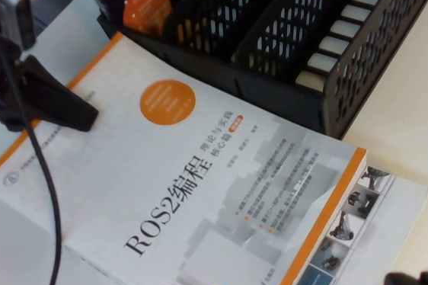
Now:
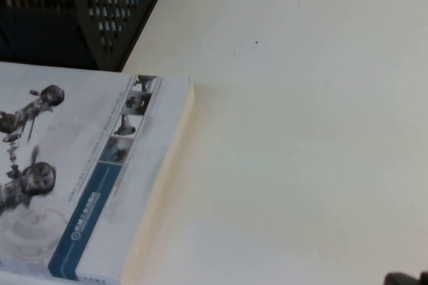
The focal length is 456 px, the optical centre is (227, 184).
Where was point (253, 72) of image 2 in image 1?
out of view
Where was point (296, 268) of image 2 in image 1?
out of view
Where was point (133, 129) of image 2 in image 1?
[351, 234]
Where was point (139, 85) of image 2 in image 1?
[367, 180]
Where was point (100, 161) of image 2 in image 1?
[310, 264]
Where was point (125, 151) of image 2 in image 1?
[338, 260]
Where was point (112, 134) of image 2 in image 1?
[327, 234]
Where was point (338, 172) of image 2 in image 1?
out of view
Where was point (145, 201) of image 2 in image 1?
out of view
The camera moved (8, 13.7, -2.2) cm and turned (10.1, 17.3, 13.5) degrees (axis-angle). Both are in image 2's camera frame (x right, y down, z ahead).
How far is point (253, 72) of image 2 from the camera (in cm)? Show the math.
Match in image 1: out of view, so can't triangulate
Estimated depth: about 44.8 cm
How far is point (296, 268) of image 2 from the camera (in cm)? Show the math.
Match in image 1: out of view, so can't triangulate
Estimated depth: about 32.6 cm
